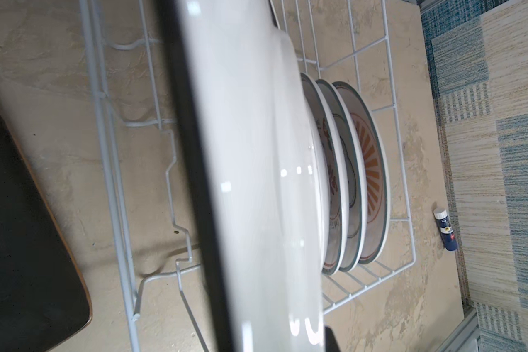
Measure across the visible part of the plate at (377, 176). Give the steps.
Physical size ≈ 14.7 cm
Opposite edges: (355, 90), (379, 254)
Apparent size = √((379 - 355)² + (254 - 90)²) = 166 px
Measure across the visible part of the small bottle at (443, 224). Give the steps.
Physical size ≈ 10.3 cm
Opposite edges: (438, 208), (453, 251)
Apparent size = √((453 - 438)² + (251 - 208)²) = 46 px
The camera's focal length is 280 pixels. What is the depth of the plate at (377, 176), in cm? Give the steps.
Depth = focal length · physical size / apparent size = 280 · 14.7 / 166 = 24.8 cm
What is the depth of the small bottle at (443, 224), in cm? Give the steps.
Depth = focal length · physical size / apparent size = 280 · 10.3 / 46 = 62.7 cm
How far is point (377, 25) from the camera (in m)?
0.542
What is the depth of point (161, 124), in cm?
30.9
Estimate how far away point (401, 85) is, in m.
0.581
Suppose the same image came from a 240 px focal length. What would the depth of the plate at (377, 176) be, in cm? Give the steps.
Depth = focal length · physical size / apparent size = 240 · 14.7 / 166 = 21.3 cm
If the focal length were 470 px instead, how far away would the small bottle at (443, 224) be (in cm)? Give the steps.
Depth = focal length · physical size / apparent size = 470 · 10.3 / 46 = 105.2 cm
